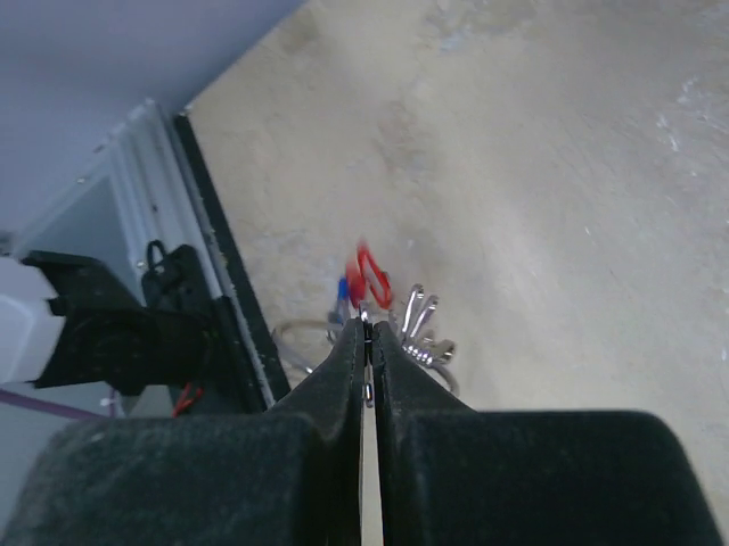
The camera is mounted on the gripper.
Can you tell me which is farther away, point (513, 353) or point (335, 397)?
point (513, 353)
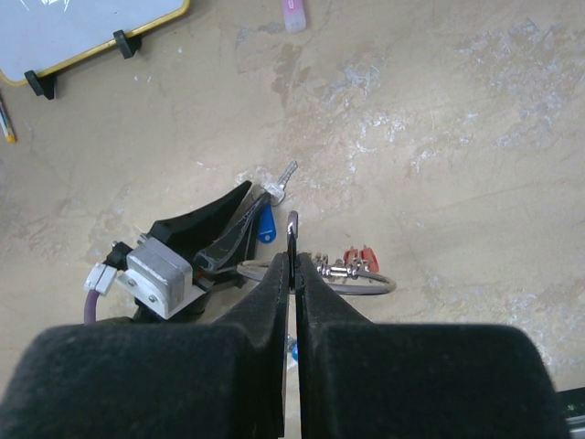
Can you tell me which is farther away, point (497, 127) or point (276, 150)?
point (276, 150)
